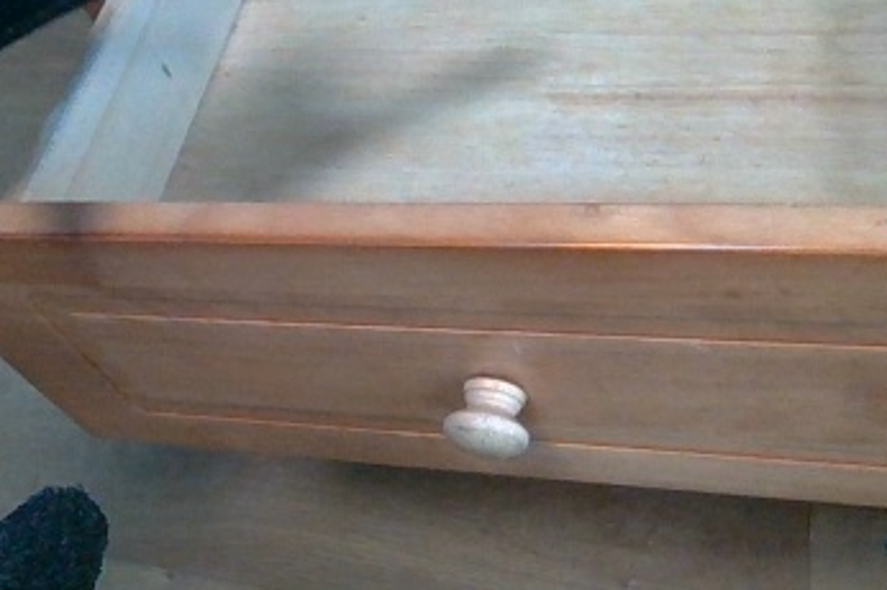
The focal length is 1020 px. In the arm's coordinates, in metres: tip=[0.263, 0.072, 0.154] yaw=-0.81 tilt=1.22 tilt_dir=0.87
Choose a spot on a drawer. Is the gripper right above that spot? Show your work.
Drawer: pixel (701, 401)
Where the gripper would land: below the image
Offset right in the image ≈ 0.035 m
Offset up in the image ≈ 0.114 m
Image right, in the arm's axes = (cos(yaw), sin(yaw)) = (cos(-0.81), sin(-0.81)) = (0.689, -0.724)
Image up, in the arm's axes = (-sin(yaw), cos(yaw)) = (0.724, 0.689)
Move = offset right × image right + offset up × image up = 0.035 × (0.689, -0.724) + 0.114 × (0.724, 0.689) = (0.107, 0.053) m
Goal = tip + move = (0.263, 0.072) + (0.107, 0.053) = (0.370, 0.125) m
Length of the move = √(0.107² + 0.053²) = 0.119 m
Lined up (within 0.02 m)? 0.119 ≥ 0.02, so no
